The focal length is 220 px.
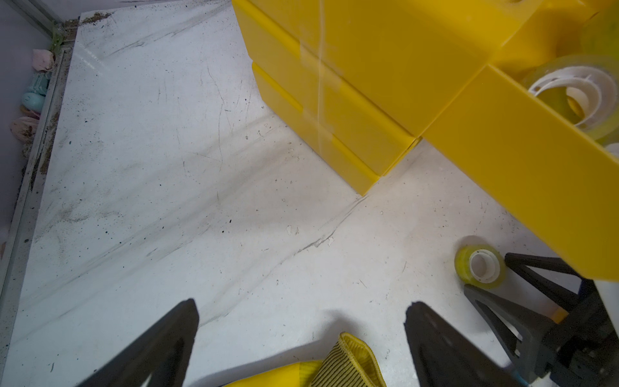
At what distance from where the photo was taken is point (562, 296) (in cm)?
22.5

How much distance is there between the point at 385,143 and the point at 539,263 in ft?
0.735

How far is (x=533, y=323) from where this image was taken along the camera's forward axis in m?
0.181

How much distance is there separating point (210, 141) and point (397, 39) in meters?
0.285

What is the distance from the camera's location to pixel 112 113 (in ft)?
1.122

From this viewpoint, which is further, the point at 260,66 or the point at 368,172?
the point at 260,66

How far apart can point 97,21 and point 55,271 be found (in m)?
0.405

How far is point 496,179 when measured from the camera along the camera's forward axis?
4.88 inches

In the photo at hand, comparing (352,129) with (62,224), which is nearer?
(352,129)

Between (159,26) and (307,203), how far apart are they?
15.85 inches

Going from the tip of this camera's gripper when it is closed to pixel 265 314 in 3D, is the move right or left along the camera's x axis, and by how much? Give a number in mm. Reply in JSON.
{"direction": "left", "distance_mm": 47}

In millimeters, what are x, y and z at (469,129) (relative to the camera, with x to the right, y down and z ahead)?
(87, -30, 115)

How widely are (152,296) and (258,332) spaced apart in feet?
0.454

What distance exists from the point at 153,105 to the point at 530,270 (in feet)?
1.796

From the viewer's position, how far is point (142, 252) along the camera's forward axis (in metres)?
0.284

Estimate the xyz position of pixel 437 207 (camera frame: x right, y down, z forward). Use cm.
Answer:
(17.6, 2.1, 28.9)

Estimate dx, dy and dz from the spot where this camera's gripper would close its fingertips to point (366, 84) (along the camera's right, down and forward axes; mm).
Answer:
(41, -117, 50)

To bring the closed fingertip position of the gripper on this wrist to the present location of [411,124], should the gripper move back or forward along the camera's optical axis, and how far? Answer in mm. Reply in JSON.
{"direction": "forward", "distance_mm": 44}

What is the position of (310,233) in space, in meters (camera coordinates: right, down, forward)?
(0.008, 0.052, 0.284)

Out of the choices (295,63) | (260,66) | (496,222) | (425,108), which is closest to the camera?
(425,108)

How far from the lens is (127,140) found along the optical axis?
32.9cm

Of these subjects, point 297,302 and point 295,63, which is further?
point 297,302

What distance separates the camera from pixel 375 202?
0.292m

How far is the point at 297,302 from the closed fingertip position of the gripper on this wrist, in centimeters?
18.4

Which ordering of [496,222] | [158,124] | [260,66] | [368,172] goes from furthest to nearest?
[158,124] > [496,222] > [260,66] > [368,172]

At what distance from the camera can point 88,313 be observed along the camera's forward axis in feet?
0.873

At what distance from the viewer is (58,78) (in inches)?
15.11
